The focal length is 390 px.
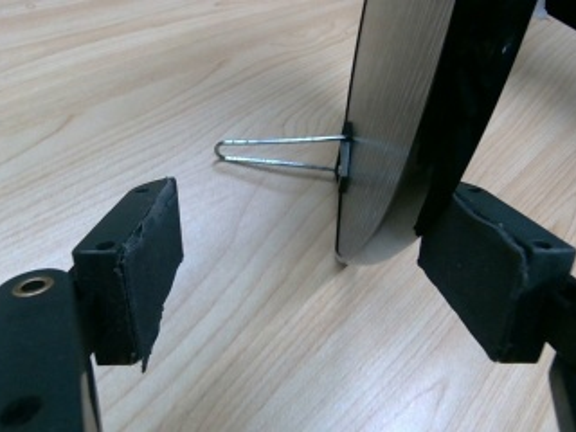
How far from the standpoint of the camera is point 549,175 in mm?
287

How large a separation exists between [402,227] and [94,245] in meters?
0.07

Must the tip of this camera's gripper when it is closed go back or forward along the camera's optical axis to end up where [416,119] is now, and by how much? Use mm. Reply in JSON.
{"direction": "back", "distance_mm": 27}

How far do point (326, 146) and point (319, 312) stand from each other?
11.1cm

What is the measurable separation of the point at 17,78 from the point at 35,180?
3.11 inches

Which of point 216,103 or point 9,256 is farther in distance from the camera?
point 216,103

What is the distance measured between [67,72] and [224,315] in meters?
0.18

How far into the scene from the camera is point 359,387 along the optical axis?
6.64 inches

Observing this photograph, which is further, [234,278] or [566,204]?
[566,204]

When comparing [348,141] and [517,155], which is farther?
[517,155]

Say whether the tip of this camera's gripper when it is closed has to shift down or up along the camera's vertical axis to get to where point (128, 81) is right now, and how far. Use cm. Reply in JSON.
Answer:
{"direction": "up", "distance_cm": 7.9}

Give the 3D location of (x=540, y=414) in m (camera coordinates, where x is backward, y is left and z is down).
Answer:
(-0.182, -0.116, 0.092)

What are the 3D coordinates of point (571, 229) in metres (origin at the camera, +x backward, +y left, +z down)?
(-0.259, -0.185, 0.009)

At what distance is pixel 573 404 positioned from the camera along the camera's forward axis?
66mm

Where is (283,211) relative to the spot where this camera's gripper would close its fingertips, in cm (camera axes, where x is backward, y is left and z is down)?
(-10.4, 0.4, 0.2)

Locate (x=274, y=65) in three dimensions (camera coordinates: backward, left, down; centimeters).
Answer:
(-28.6, 1.0, -11.0)

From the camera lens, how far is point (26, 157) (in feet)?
0.63

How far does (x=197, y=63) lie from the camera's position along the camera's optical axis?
26.6cm

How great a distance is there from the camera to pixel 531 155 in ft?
0.97

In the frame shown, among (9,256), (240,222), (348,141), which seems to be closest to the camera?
(9,256)

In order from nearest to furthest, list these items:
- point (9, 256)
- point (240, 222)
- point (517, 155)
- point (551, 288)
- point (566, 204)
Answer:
point (551, 288) → point (9, 256) → point (240, 222) → point (566, 204) → point (517, 155)

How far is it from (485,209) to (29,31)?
0.29m

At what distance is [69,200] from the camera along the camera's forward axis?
184 mm

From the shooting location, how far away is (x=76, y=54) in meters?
0.24

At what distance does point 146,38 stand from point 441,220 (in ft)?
0.83

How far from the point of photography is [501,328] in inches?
3.08

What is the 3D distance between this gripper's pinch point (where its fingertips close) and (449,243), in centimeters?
4.1
